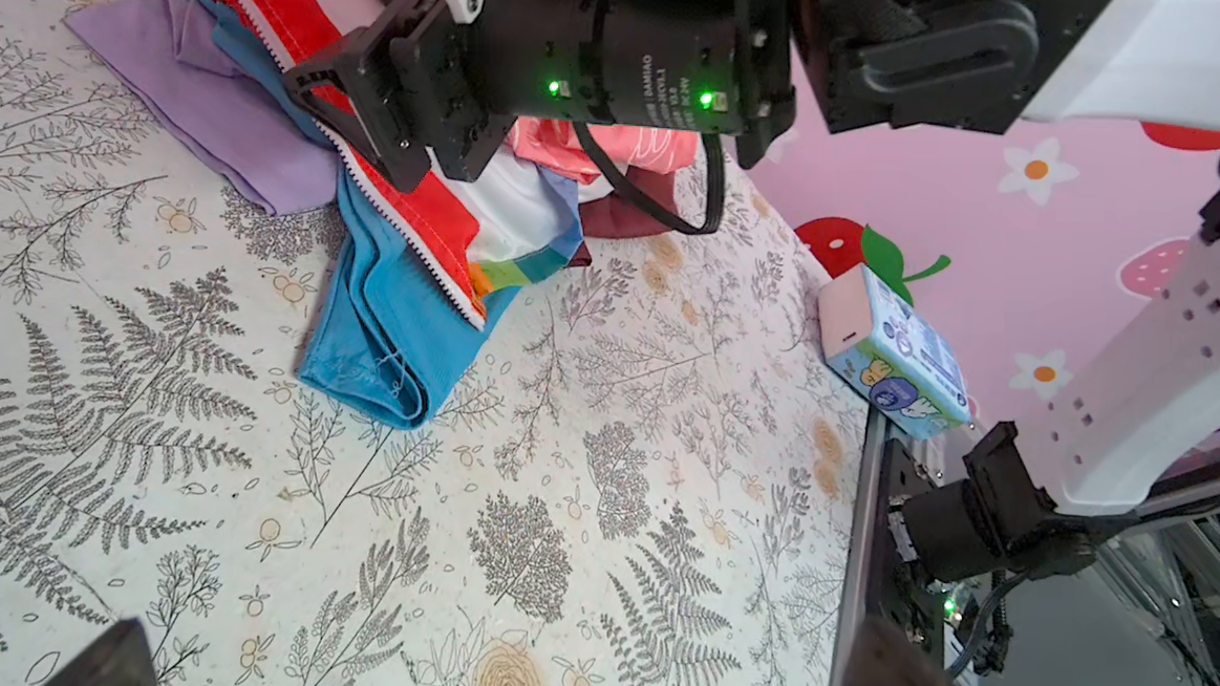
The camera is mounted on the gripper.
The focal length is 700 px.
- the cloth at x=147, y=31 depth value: 37.2cm
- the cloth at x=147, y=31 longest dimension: 14.7cm
